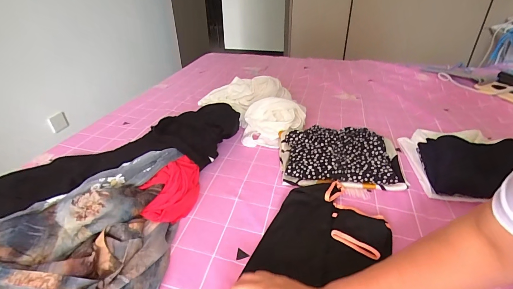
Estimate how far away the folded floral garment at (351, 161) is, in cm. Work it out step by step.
Edges: (279, 154), (398, 159)
Actual size ≈ 31.1 cm
Size in pixels = √((398 − 279)² + (159 − 154)²) = 119 px
Focal length ≈ 280 px
Depth = focal length × actual size ÷ size in pixels = 280 × 31.1 ÷ 119 = 73.2 cm
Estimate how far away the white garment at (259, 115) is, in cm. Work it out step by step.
Edges: (220, 87), (278, 146)
Actual size ≈ 28.7 cm
Size in pixels = √((278 − 220)² + (146 − 87)²) = 83 px
Depth = focal length × actual size ÷ size in pixels = 280 × 28.7 ÷ 83 = 96.8 cm
